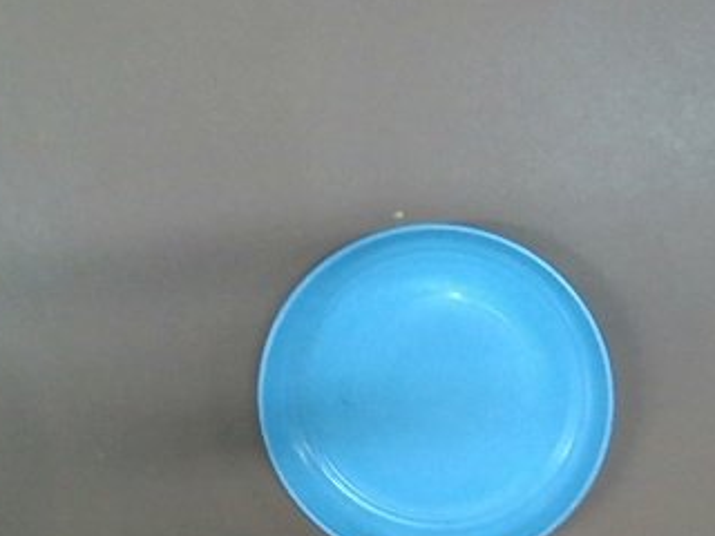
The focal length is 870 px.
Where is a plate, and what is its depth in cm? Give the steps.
Location: (439, 398)
Edges: (260, 397), (613, 397)
Apparent span = 613 − 260 = 353 px
Physical span ≈ 20.1 cm
Depth = focal length × physical span ÷ apparent span = 870 × 20.1 ÷ 353 = 49.5 cm
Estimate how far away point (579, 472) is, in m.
0.49
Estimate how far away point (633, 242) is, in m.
0.49
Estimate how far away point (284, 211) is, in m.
0.49
